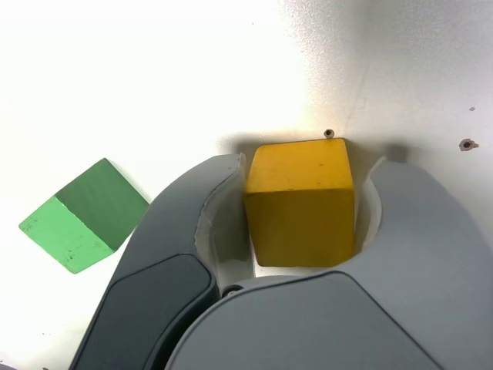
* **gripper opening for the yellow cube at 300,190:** 1.5 inches
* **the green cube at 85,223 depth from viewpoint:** 5.7 inches
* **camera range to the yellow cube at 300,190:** 4.2 inches
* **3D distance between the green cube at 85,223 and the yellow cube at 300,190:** 4.2 inches
